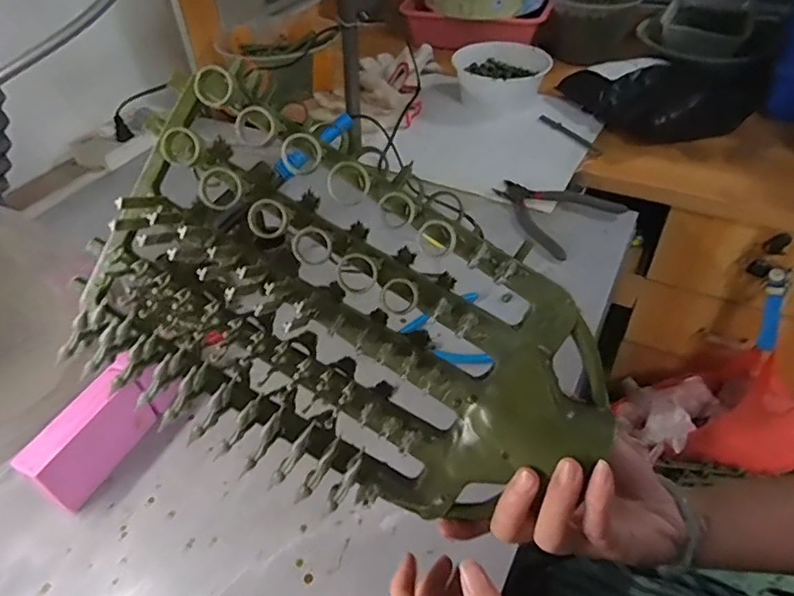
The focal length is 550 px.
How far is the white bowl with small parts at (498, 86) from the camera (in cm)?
96.1
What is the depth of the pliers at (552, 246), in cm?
76.8
